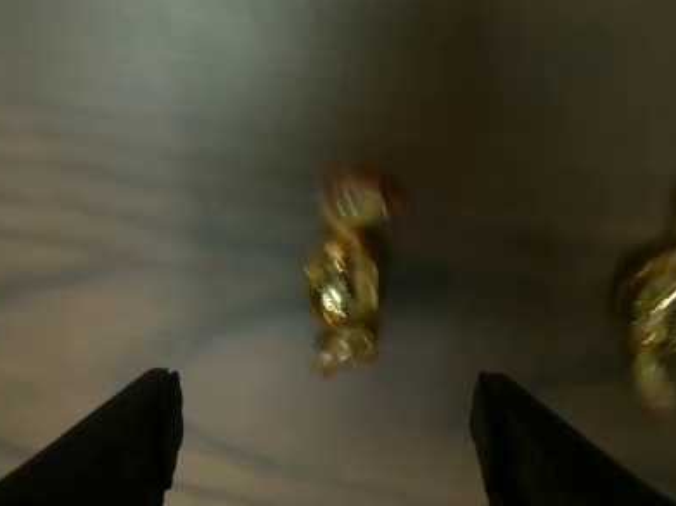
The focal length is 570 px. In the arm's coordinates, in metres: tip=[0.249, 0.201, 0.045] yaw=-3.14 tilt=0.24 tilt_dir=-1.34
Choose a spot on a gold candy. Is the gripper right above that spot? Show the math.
Gold candy: pixel (346, 273)
Going straight down, the gripper lands at: (348, 270)
Offset right in the picture ~ 0.000 m
Offset up in the picture ~ -0.001 m
Picture right, in the arm's axes = (cos(yaw), sin(yaw)) = (cos(-3.14), sin(-3.14)) = (-1.000, -0.002)
Picture up, in the arm's axes = (-sin(yaw), cos(yaw)) = (0.002, -1.000)
Move = offset right * picture right + offset up * picture up = 0.000 * (-1.000, -0.002) + (-0.001) * (0.002, -1.000) = (0.000, 0.001) m
Goal = tip + move = (0.249, 0.201) + (0.000, 0.001) = (0.249, 0.202) m
Distance to move = sqrt(0.000**2 + 0.001**2) = 0.001 m
Lined up (within 0.02 m)? 0.001 < 0.02, so yes
